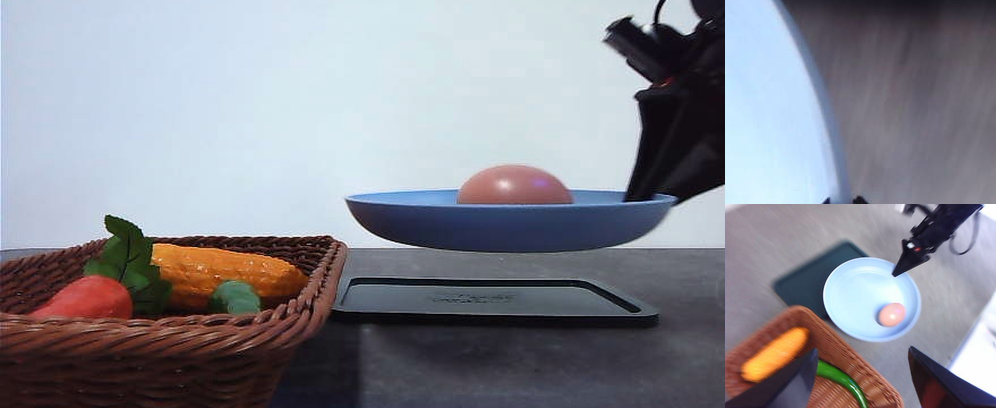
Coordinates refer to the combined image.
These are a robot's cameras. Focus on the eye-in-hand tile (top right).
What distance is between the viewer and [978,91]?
18.7cm

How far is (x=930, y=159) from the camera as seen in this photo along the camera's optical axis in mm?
203

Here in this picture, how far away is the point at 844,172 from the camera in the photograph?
3.98 inches

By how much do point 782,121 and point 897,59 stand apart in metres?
0.088

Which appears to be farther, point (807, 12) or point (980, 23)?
point (807, 12)

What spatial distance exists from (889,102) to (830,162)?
115mm

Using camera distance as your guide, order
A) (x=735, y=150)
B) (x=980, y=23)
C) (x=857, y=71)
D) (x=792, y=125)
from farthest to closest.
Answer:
(x=857, y=71), (x=980, y=23), (x=735, y=150), (x=792, y=125)

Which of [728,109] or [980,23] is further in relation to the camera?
[980,23]

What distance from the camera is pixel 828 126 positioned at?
9.8 cm

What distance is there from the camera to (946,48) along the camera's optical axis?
192mm

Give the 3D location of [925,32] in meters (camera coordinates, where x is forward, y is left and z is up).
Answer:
(0.196, -0.029, 0.031)

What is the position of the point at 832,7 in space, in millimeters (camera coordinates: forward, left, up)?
(218, 14, 47)

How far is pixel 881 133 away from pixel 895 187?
0.027m

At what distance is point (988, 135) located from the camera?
188 millimetres

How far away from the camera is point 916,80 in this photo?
0.201 meters

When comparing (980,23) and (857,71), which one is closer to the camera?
(980,23)

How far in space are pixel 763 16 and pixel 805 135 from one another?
36 millimetres

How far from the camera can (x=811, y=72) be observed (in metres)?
0.095

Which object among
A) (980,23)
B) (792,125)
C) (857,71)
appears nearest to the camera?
(792,125)

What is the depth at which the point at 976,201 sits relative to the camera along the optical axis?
7.64 inches

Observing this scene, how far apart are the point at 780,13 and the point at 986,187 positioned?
5.18 inches

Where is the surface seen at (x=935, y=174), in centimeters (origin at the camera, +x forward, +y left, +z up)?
(20.2, -3.4, -3.3)

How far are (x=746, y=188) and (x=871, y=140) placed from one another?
0.275ft
